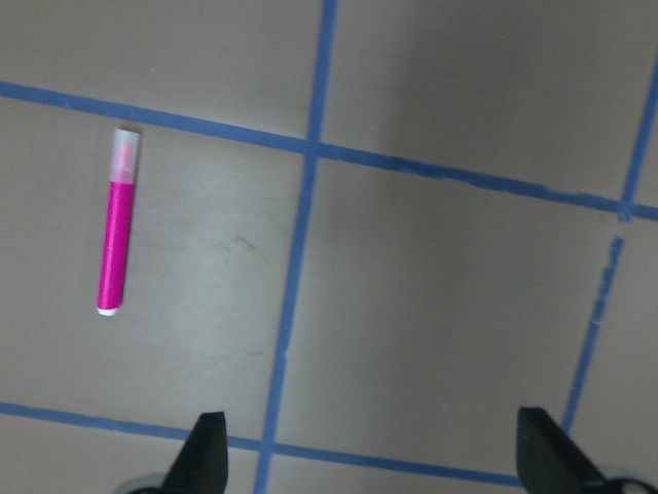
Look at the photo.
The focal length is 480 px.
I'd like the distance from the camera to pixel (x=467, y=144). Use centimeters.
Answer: About 34.9 centimeters from the camera.
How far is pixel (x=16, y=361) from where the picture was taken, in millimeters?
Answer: 368 millimeters.
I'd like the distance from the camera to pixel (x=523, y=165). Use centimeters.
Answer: Maybe 35.4 centimeters.
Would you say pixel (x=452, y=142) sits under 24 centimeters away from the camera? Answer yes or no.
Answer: No
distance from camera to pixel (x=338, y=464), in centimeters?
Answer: Somewhere near 40.0 centimeters.
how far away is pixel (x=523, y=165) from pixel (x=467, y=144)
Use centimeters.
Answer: roughly 4.6 centimeters
